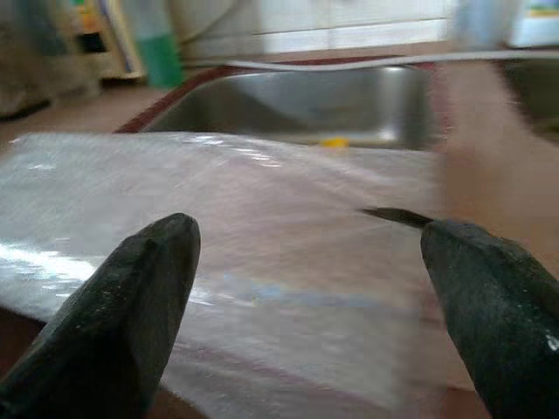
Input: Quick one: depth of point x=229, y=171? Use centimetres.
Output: 27.8
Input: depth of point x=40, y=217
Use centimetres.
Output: 28.0
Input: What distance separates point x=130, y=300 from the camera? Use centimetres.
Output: 6.2
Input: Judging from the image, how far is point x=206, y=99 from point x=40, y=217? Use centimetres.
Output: 39.1
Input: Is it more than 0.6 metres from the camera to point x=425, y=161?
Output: Nope
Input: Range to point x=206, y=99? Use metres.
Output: 0.613
